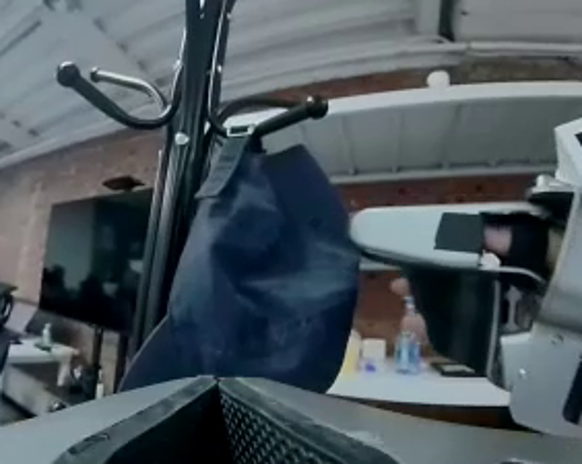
distance from the spot at pixel column 46, row 209 to the rack at column 188, row 9 is roughly 9 ft
distance from the spot at pixel column 457, row 252 to the spot at pixel column 93, row 118 is roughly 10 ft
distance from the spot at pixel column 60, row 122 to the spot at pixel column 376, row 112 is roughly 10 ft
distance from the spot at pixel column 250, row 60 to the spot at pixel column 102, row 390 is roughly 7 ft
For the spot at pixel column 102, row 390 versus the rack at column 188, row 9, the deeper object is the spot at pixel column 102, row 390.
The image puts the spot at pixel column 93, row 118 at a depth of 8 ft.
Weighing the spot at pixel column 46, row 209 against the spot at pixel column 457, row 252 for camera distance, the nearer is the spot at pixel column 457, row 252.
Between the spot at pixel column 250, row 60 and the spot at pixel column 60, row 122, the one more in the foreground is the spot at pixel column 250, row 60.
